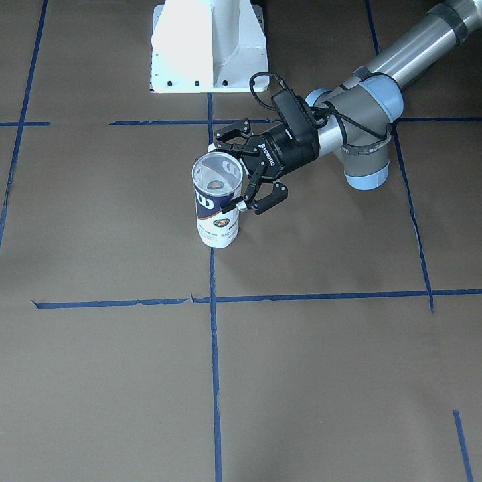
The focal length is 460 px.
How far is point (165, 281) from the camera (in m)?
0.84
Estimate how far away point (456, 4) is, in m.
0.80
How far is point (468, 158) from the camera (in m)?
0.99
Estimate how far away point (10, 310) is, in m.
0.81
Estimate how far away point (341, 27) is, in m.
1.13
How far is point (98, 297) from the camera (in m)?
0.83
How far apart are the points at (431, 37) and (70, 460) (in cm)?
92.5
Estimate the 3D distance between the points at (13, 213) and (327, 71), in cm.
74.7
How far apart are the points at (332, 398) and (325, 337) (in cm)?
10.2
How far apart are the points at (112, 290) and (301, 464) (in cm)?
43.6
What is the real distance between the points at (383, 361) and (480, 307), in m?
0.22
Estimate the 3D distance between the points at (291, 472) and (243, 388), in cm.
14.8
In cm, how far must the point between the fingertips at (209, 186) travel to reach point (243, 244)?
19.3
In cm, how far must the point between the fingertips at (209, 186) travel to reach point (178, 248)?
19.6
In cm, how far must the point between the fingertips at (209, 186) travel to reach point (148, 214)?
22.4
